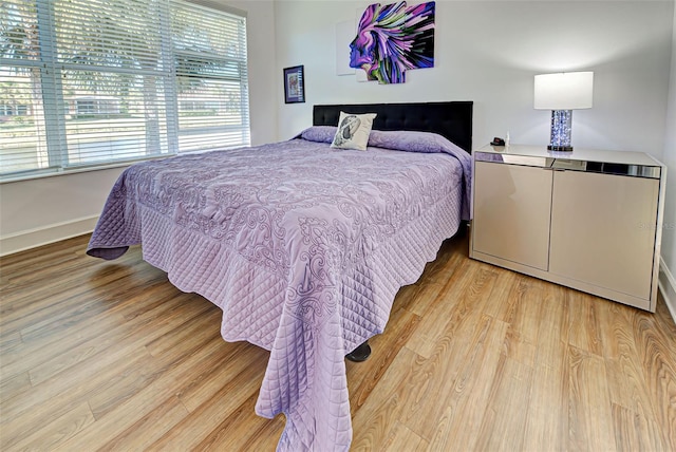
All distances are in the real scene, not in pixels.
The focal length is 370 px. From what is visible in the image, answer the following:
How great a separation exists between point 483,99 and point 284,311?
2.50m

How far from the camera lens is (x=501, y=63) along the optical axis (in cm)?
277

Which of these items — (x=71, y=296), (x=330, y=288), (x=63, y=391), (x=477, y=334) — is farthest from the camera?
(x=71, y=296)

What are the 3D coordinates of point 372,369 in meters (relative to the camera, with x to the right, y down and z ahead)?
(0.14, 0.58, 1.51)

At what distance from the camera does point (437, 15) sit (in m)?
3.01

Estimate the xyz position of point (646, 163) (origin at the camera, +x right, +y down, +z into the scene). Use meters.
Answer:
(1.51, -0.31, 1.82)

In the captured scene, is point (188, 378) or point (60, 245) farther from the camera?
point (60, 245)

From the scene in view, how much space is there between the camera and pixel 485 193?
7.88 feet

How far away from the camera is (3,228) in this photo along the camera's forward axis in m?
2.78

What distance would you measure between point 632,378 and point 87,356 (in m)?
2.22

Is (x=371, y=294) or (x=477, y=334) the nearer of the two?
(x=371, y=294)

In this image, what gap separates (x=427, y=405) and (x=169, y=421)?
89cm

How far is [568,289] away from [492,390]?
108cm

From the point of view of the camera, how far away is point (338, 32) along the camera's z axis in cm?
372

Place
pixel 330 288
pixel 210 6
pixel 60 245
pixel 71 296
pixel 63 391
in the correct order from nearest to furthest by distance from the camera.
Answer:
pixel 330 288
pixel 63 391
pixel 71 296
pixel 60 245
pixel 210 6

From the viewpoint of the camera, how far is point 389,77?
3379 millimetres

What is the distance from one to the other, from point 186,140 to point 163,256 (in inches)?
86.2

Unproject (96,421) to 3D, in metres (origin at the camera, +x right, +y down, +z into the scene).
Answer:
(-0.82, 0.67, 1.26)

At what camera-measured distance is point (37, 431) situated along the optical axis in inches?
48.4

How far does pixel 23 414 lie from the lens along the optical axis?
1.30m

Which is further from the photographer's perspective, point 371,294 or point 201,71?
point 201,71

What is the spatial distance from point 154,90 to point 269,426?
338 cm

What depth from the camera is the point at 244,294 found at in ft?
4.56
